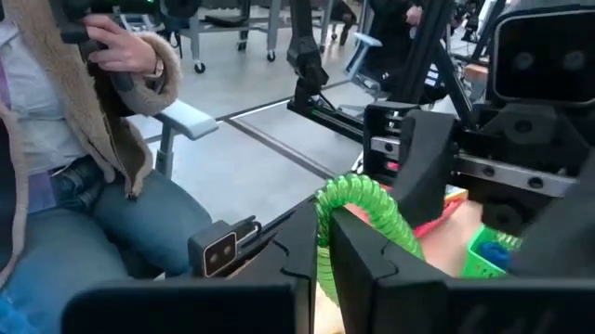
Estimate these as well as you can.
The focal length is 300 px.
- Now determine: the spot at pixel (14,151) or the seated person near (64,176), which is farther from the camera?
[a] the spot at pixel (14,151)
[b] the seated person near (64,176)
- b
